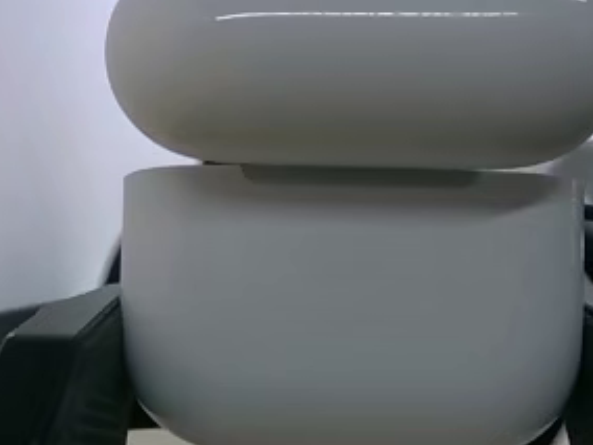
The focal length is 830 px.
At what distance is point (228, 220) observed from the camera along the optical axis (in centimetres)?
8.5

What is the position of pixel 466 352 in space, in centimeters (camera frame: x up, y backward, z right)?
(-1.3, -8.3, 1.7)

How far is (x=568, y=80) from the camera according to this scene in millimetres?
75

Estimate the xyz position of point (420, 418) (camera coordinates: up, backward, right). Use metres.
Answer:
(-0.020, -0.083, 0.013)

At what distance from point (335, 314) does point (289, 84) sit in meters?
0.024

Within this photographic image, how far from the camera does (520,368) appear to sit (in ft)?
0.272

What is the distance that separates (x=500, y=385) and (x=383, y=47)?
36mm

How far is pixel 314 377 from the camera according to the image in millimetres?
83

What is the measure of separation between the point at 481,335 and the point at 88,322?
0.130 ft

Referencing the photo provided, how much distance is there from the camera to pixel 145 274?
3.47 inches

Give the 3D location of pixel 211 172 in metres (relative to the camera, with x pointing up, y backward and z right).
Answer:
(0.005, -0.087, -0.009)

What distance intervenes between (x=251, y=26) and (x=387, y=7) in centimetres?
1.2

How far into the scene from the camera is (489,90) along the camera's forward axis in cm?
7.5

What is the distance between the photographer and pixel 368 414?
3.30 inches

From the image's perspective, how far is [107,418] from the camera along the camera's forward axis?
8.3cm

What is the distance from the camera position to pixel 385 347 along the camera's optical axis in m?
0.083

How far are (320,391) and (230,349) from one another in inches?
0.40
